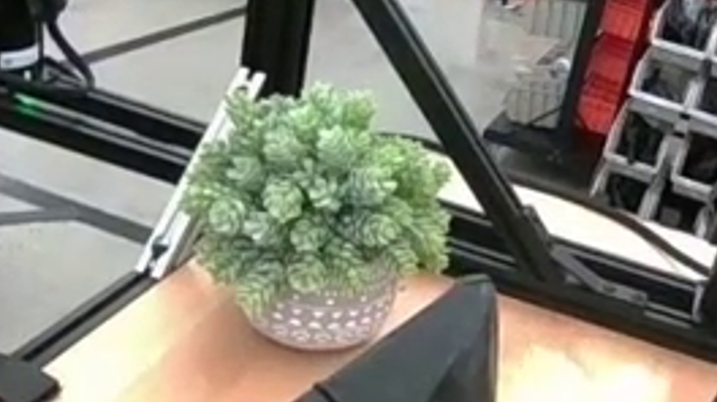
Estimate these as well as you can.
Q: Checking: how far is the spot at pixel column 202, row 101 from the spot at pixel column 628, row 188?
A: 1.42 m
B: 0.97 m
A: A
Q: Has the spot at pixel column 202, row 101 got more than 2.3 m of space between it and the camera?
A: Yes
B: No
A: A
Q: How far back from the lens is the spot at pixel column 218, row 77?
A: 1.52 m
B: 3.16 m
C: 2.19 m
A: B
